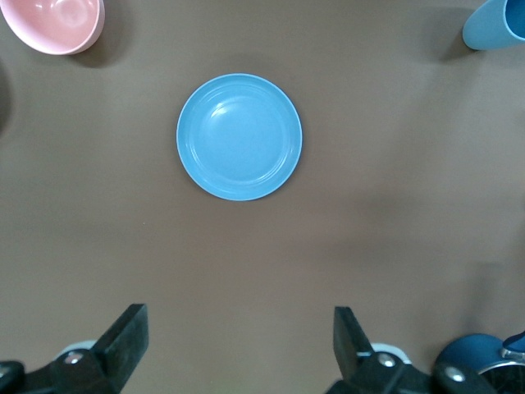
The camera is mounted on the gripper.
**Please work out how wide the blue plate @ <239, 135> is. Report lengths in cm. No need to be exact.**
20 cm.

